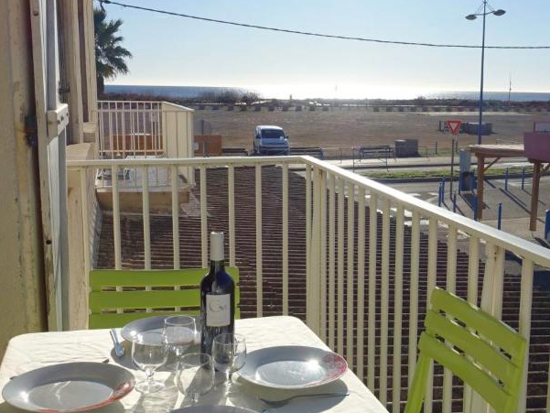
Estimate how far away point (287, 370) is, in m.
1.667
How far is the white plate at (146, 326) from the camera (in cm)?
186.2
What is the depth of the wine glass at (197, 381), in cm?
158.1
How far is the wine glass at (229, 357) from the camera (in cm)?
159.0
